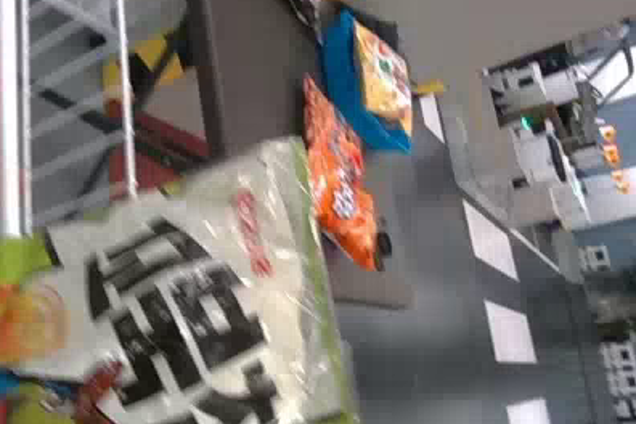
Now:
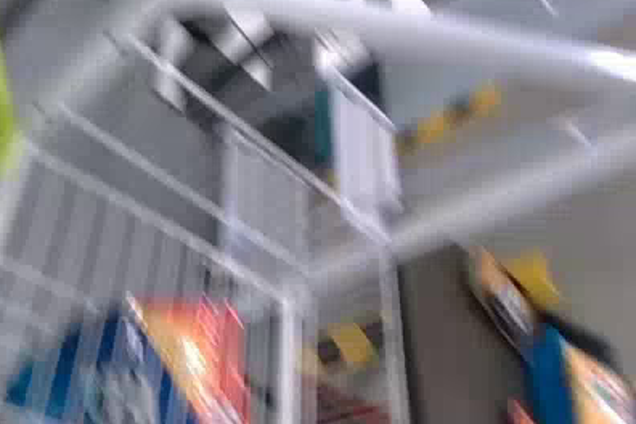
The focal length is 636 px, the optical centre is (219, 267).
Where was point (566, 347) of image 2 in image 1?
[355, 26]
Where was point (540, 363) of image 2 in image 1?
[331, 43]
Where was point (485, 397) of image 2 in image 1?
[277, 67]
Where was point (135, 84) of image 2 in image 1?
out of view
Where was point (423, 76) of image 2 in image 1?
out of view
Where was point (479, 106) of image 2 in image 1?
out of view
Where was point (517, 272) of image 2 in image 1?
out of view
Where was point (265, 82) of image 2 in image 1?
out of view
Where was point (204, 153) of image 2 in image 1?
out of view
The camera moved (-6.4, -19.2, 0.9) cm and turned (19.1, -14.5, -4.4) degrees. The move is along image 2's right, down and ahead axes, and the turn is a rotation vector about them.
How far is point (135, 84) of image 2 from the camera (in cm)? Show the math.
Match in image 1: out of view, so can't triangulate
Depth ~ 198.6 cm
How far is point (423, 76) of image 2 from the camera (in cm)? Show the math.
Match in image 1: out of view, so can't triangulate
Depth ~ 204.8 cm
